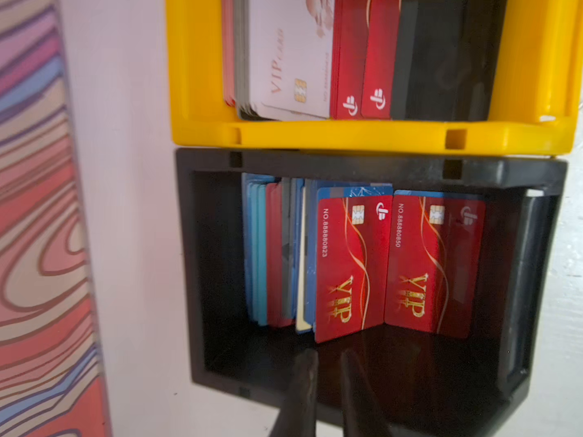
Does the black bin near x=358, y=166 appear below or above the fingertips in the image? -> above
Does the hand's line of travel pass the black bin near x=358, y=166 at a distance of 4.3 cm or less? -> no
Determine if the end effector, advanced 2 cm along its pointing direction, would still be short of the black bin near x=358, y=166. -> yes
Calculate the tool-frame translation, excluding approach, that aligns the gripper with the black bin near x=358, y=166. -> right 1.2 cm; up 5.4 cm
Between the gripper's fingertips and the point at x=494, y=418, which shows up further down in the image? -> the point at x=494, y=418
